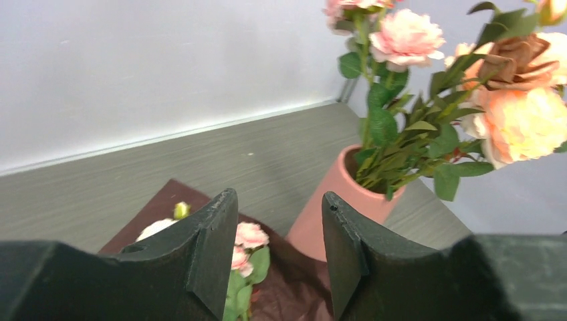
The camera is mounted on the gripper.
[request] Which edge should a side-to-side scan start from, left or right, if the peach rose at x=520, y=125 is meant to come after the salmon-pink vase? Return JSON.
[reply] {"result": "left"}
[request] If I put my fingers on the right side of the salmon-pink vase, from the camera's view, are they between the salmon-pink vase and the peach rose at x=520, y=125? Return JSON.
[reply] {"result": "yes"}
[request] With equal real widths, which would appear narrower in the image: the peach rose at x=520, y=125 or the salmon-pink vase? Return JSON.
[reply] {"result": "the salmon-pink vase"}
